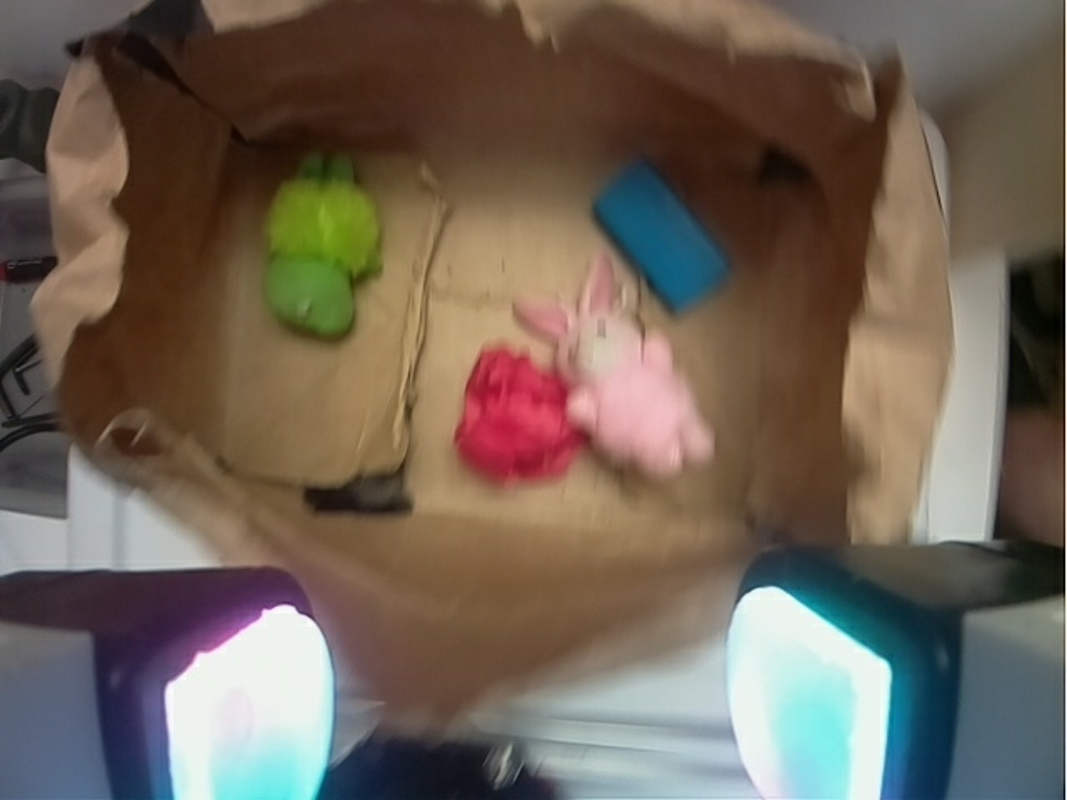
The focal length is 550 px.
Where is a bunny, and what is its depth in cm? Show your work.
Pixel: (636, 407)
Edge pixels: (568, 402), (670, 348)
Span in pixels = sqrt((670 - 568)**2 + (402 - 348)**2) = 115 px
Real span ~ 4.9 cm
Distance = focal length * real span / span in pixels = 550 * 4.9 / 115 = 23.4 cm
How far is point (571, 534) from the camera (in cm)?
24.2
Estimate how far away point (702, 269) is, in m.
0.24
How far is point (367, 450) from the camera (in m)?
0.25
